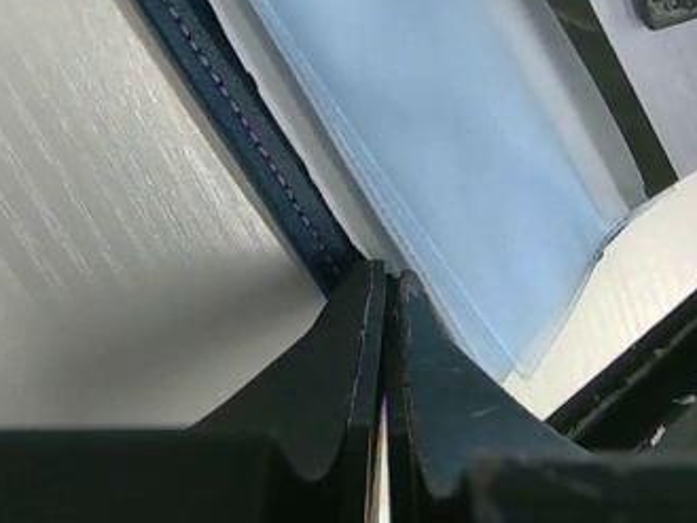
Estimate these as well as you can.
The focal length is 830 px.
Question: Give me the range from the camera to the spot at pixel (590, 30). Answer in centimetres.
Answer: 16

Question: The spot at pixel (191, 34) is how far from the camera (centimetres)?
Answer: 13

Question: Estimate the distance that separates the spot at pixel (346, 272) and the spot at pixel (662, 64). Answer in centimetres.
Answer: 8

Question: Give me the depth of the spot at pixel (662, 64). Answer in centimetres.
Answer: 17

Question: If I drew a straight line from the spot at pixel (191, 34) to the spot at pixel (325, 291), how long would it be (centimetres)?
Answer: 5

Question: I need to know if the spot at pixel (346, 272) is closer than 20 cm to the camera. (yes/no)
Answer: yes

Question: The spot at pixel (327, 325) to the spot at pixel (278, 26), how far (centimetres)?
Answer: 5

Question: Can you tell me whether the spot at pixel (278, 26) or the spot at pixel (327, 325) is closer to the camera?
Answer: spot at pixel (327, 325)

